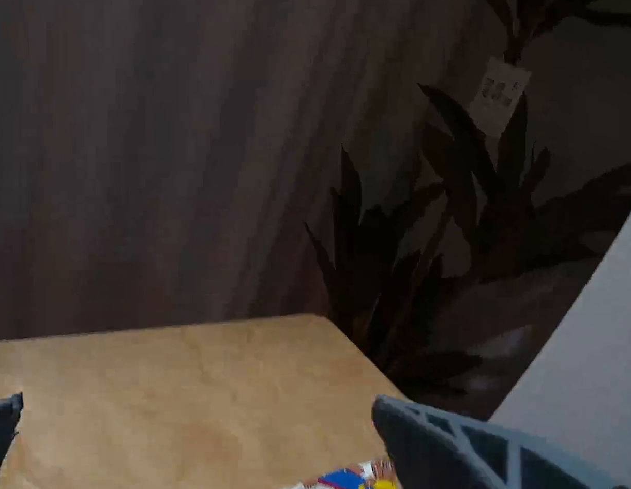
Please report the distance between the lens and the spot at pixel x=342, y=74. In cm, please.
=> 105.6 centimetres
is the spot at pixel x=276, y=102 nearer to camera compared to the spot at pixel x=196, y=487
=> No
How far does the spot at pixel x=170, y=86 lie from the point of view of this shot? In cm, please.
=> 83.5 centimetres
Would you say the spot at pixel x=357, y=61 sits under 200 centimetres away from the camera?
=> Yes
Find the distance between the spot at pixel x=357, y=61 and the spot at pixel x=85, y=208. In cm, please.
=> 62.5 centimetres
